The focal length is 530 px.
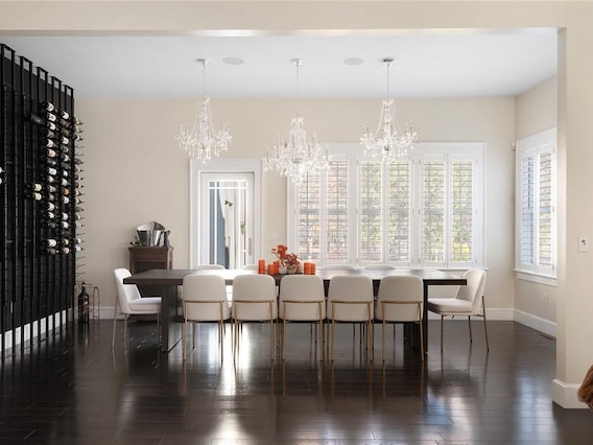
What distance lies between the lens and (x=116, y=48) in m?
5.43

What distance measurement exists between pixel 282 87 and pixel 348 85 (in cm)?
86

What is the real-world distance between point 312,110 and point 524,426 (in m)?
5.23

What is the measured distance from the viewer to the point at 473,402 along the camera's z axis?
397 cm

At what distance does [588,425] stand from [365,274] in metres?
2.73

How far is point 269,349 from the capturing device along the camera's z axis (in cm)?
561

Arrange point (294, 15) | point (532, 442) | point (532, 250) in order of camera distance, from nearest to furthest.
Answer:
point (532, 442) < point (294, 15) < point (532, 250)

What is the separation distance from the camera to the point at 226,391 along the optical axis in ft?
13.6

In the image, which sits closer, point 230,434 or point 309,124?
point 230,434

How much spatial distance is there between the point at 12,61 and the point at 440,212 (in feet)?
18.6

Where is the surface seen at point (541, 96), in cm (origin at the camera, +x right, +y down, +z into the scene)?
(312, -161, 689)

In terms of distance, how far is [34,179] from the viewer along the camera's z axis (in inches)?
239

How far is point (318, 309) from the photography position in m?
5.09

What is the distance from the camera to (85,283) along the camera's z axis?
739 cm

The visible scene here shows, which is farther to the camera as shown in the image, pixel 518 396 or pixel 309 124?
pixel 309 124

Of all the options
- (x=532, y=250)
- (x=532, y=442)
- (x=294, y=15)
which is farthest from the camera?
(x=532, y=250)

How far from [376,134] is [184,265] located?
3.32 m

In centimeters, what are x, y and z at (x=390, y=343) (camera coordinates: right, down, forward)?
(107, 136, 605)

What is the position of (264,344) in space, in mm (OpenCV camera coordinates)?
(-354, 1348, 5895)

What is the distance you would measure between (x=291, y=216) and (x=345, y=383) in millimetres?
3569

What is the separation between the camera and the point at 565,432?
3411 millimetres

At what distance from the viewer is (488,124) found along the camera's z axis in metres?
7.65
